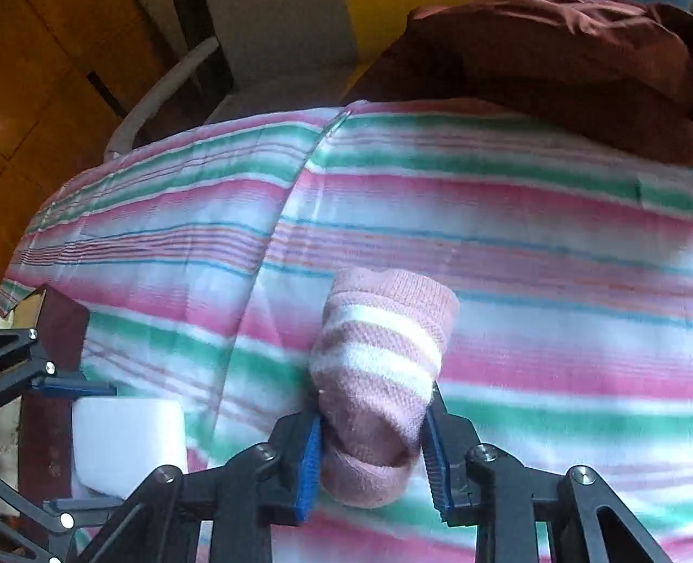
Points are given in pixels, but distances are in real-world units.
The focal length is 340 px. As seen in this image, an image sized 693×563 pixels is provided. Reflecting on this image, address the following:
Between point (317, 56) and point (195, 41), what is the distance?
45.6 cm

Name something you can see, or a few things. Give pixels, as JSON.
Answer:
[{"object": "sponge", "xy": [129, 442]}, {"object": "chair", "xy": [276, 1]}]

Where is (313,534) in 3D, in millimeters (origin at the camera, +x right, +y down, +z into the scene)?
(-16, 107, 112)

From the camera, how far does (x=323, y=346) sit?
3.95 inches

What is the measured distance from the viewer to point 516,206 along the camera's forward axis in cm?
15.7

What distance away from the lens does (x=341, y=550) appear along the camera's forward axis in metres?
0.10

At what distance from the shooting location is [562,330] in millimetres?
122

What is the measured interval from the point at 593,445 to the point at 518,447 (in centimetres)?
3.4

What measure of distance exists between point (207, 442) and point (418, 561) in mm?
115

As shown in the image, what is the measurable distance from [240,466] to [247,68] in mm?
942

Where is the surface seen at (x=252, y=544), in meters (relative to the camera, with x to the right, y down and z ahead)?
(-0.019, 0.048, 0.046)

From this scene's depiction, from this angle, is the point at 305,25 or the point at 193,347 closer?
the point at 193,347

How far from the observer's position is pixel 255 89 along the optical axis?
762 millimetres

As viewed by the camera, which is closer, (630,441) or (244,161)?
(630,441)

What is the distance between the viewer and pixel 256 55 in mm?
697

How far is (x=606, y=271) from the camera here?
0.414ft

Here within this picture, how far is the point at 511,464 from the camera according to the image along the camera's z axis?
63 millimetres

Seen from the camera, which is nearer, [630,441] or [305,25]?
[630,441]
